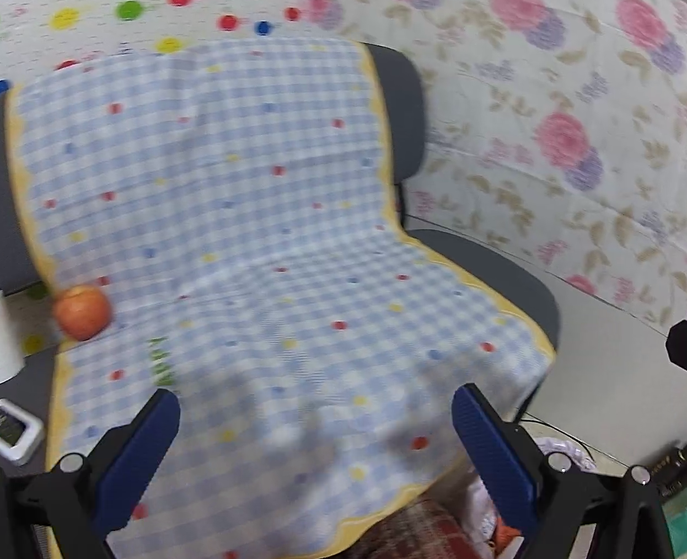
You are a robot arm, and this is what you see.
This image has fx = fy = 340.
### camera to the apple at x=82, y=311 distance pls
Use a full sentence.
Looking through the camera, the apple at x=82, y=311 is about 327 millimetres away.

### Give the 3D distance separating the blue checked cloth at x=261, y=257 and the apple at x=82, y=311. Use a full sentence.
The Euclidean distance from the blue checked cloth at x=261, y=257 to the apple at x=82, y=311 measures 278 millimetres.

### The blue checked cloth at x=261, y=257 is how far from the camera? Use a full sentence.
The camera is separated from the blue checked cloth at x=261, y=257 by 513 millimetres.

### Quick one: depth of the spot at pixel x=414, y=148? Use a full sentence.
The spot at pixel x=414, y=148 lies at roughly 594 millimetres from the camera.

### Which of the spot at pixel x=390, y=219 and the spot at pixel x=343, y=465 is at the greater distance from the camera? Use a full sentence.
Seen from the camera, of the spot at pixel x=390, y=219 and the spot at pixel x=343, y=465 the further one is the spot at pixel x=390, y=219.

### Seen from the camera, which is farther off, the spot at pixel x=154, y=339 or the spot at pixel x=215, y=514? Use a full sentence.
Depth comparison of the spot at pixel x=154, y=339 and the spot at pixel x=215, y=514: the farther is the spot at pixel x=154, y=339.

### Looking at this photo, what's the depth of the spot at pixel x=168, y=273? Use a full sentence.
Seen from the camera, the spot at pixel x=168, y=273 lies at a depth of 427 millimetres.

